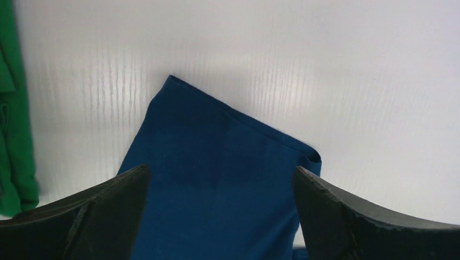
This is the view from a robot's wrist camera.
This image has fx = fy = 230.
Query: Looking at this image, is the sleeve @ (217, 184) placed to the right or the left of the green shirt @ (13, 135)?
Result: Right
Query: Which way, up or down in the image, would the sleeve @ (217, 184) have to slide to end up at the green shirt @ (13, 135)?
Result: Up
